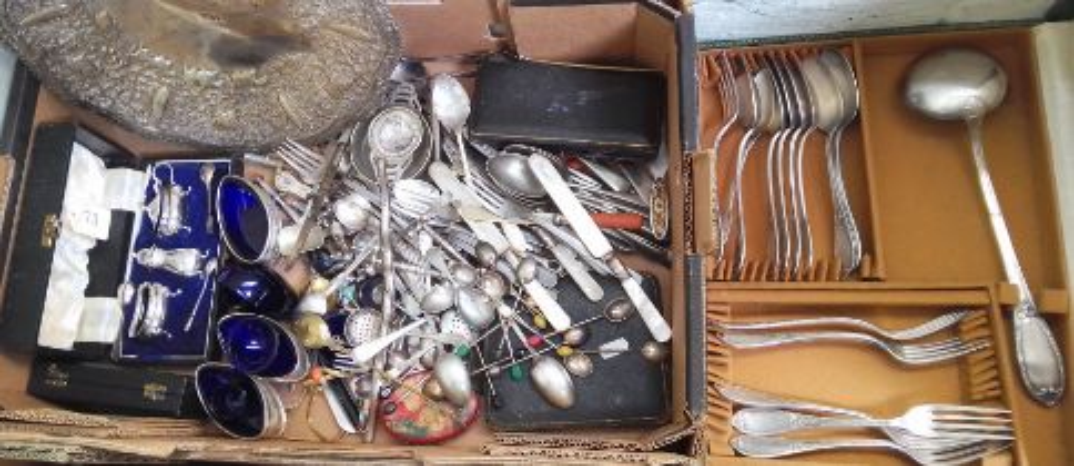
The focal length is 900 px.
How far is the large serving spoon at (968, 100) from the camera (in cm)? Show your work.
Edges: (925, 55), (1064, 392)
Physical span parallel to the image plane ≈ 40.2 cm
Span in pixels = sqrt((1064 - 925)^2 + (392 - 55)^2) = 365 px
Depth = focal length * physical span / span in pixels = 900 * 40.2 / 365 = 99.1 cm
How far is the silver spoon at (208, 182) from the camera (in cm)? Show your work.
Edges: (208, 162), (207, 232)
Physical span parallel to the image plane ≈ 8.2 cm
Span in pixels = sqrt((208 - 207)^2 + (232 - 162)^2) = 70 px
Depth = focal length * physical span / span in pixels = 900 * 8.2 / 70 = 105.4 cm
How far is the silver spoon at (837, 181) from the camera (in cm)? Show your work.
Edges: (836, 50), (853, 274)
Physical span parallel to the image plane ≈ 25.4 cm
Span in pixels = sqrt((853 - 836)^2 + (274 - 50)^2) = 225 px
Depth = focal length * physical span / span in pixels = 900 * 25.4 / 225 = 101.6 cm
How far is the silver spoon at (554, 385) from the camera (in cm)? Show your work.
Edges: (536, 357), (570, 407)
Physical span parallel to the image plane ≈ 6.4 cm
Span in pixels = sqrt((570 - 536)^2 + (407 - 357)^2) = 60 px
Depth = focal length * physical span / span in pixels = 900 * 6.4 / 60 = 96.0 cm
